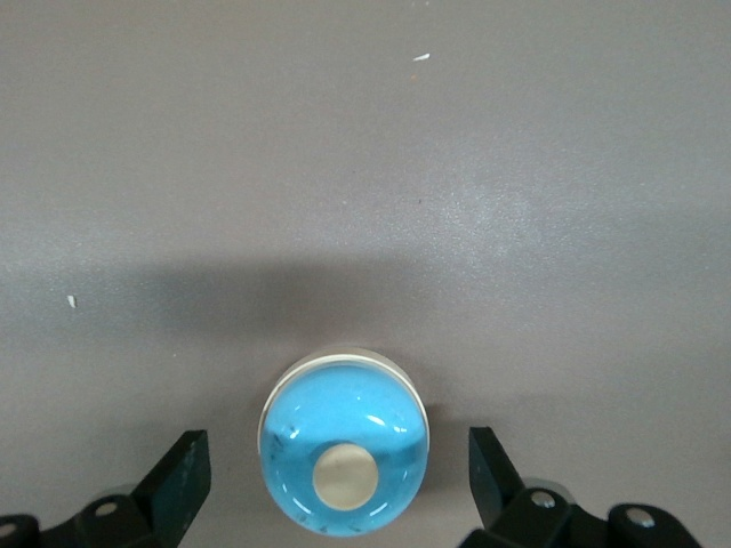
depth of the surface at (x=631, y=112): 17.1 cm
distance from camera to the surface at (x=599, y=204): 17.2 cm
distance from the surface at (x=49, y=496) to the surface at (x=599, y=204): 24.4 cm
camera range to the surface at (x=322, y=257): 17.2 cm
camera depth of the surface at (x=297, y=175): 17.1 cm
lens-to-surface at (x=49, y=496) distance: 17.2 cm
